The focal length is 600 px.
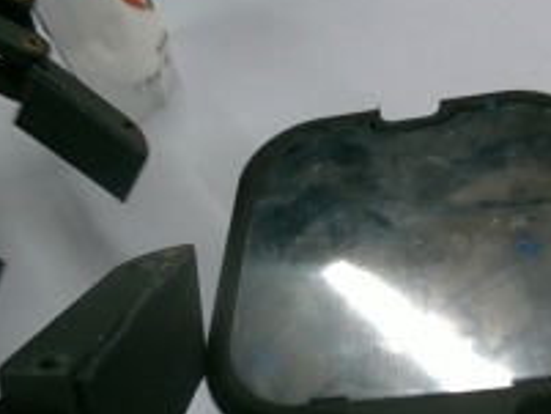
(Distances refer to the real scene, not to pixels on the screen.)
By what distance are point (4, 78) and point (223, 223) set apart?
0.292 ft

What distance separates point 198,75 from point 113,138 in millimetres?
146

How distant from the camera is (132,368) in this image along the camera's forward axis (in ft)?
0.250

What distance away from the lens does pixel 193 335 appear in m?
0.093

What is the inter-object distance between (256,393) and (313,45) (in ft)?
0.829

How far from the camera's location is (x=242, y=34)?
1.135 feet

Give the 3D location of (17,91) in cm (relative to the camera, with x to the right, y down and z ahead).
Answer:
(-7.4, -3.4, 19.6)

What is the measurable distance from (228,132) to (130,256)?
7.4 centimetres

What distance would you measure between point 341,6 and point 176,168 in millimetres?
138

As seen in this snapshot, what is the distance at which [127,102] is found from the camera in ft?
1.012

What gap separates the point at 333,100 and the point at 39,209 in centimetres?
13.9

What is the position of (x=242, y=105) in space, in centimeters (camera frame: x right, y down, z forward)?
(-1.4, -4.9, 30.0)

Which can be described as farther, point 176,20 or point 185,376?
point 176,20

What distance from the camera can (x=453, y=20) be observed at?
0.985 ft

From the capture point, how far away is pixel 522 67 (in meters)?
0.260

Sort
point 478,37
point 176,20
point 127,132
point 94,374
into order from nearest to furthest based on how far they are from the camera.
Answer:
point 94,374 → point 127,132 → point 478,37 → point 176,20

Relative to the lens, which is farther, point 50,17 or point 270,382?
point 50,17

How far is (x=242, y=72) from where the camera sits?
1.045ft

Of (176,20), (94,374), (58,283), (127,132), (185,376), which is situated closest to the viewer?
(94,374)

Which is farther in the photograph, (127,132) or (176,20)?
(176,20)

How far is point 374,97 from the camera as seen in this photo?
0.275 m

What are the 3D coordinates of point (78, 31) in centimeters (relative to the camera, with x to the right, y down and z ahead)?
(-8.6, -7.8, 29.5)

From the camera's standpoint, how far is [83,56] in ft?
0.983
